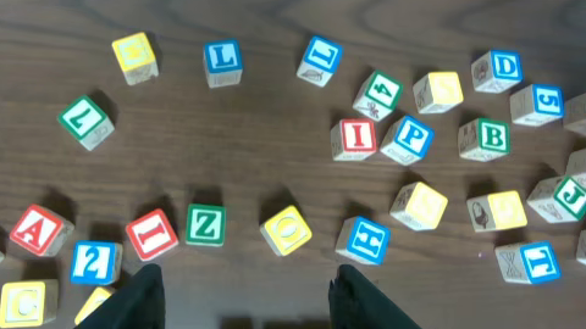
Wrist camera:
<question>Suppose the wooden block at [286, 232] and the wooden cube at [28, 297] trade spots. Would the wooden block at [286, 232] then be the one farther left in the image?</question>
<answer>yes</answer>
<question>Which side of the wooden block at [286, 232], right or left from the camera's view, is farther from the wooden cube at [28, 297] for a hand to reach in?</question>
<answer>right</answer>
